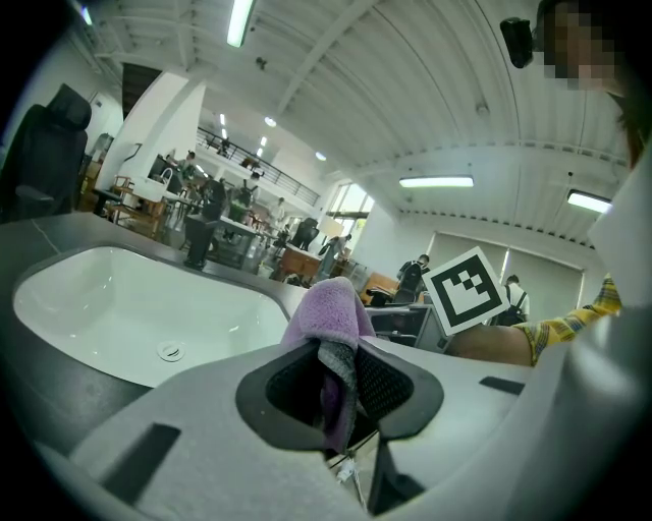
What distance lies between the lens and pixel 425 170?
219.4 cm

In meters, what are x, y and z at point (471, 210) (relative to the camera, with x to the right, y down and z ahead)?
(2.919, -1.065, 2.472)

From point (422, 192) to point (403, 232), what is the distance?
131.3cm

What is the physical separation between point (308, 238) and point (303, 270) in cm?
79.3

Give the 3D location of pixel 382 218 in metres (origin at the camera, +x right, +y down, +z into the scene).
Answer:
(1.596, -1.329, 4.554)

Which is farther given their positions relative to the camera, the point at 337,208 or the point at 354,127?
the point at 337,208

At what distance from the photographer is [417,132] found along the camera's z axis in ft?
5.262

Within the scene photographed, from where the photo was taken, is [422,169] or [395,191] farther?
[395,191]

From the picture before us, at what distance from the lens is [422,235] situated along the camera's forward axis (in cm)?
363.9

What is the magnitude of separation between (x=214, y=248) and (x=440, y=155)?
3257 mm

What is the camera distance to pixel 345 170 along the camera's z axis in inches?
118.18

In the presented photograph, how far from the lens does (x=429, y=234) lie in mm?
3504

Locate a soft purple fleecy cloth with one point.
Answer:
(328, 313)

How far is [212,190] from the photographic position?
293 millimetres

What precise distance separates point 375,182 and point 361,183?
41.8 cm

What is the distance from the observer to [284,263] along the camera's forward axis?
252.1 cm

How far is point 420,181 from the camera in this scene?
2109mm
